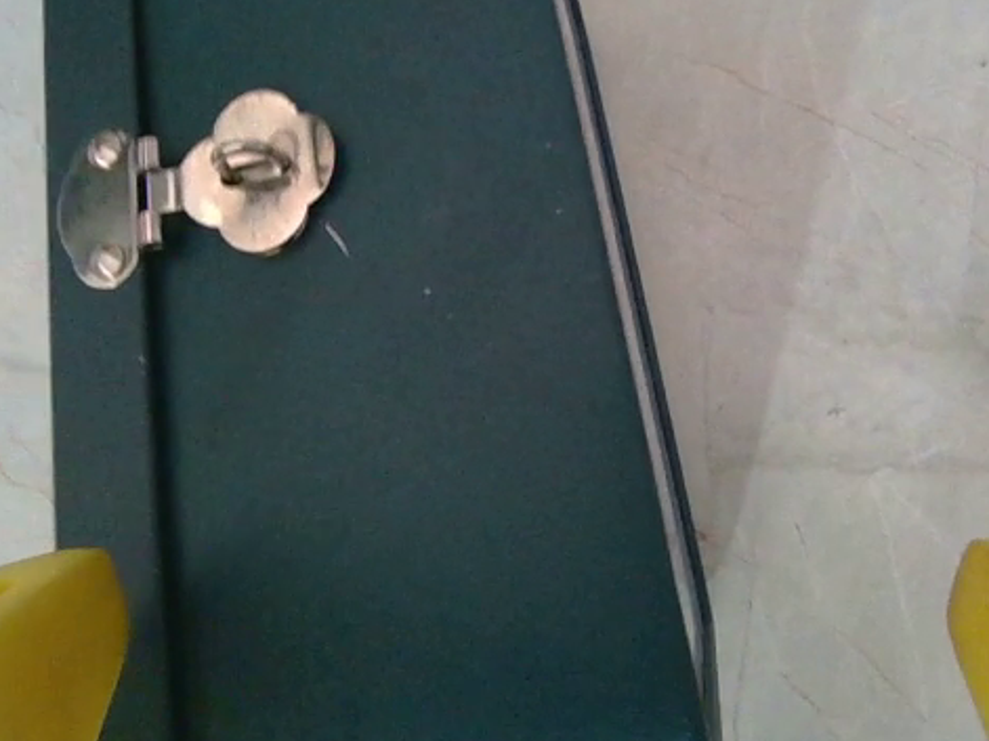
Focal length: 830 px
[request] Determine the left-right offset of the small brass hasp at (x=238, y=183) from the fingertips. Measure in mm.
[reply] 38 to the left
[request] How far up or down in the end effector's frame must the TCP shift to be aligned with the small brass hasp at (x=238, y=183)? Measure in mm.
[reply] 37 up
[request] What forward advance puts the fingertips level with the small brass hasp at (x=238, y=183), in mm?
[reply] 32
